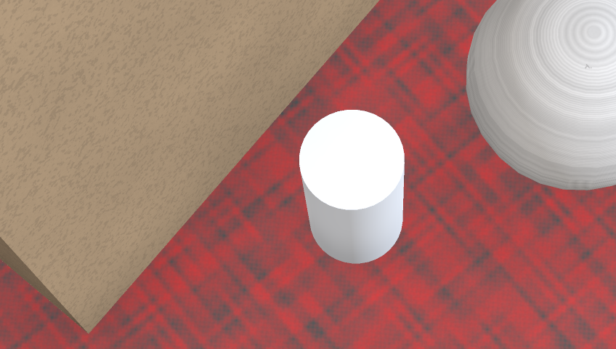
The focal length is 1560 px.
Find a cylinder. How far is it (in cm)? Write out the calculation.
Pixel: (353, 185)
Edges: (303, 186), (403, 186)
Apparent size = 403 - 303 = 100 px
Physical size ≈ 3.0 cm
Distance from the camera = focal length · physical size / apparent size = 1560 · 3.0 / 100 = 46.8 cm
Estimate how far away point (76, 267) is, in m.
0.460
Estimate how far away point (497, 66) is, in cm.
47.1
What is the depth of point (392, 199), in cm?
46.4
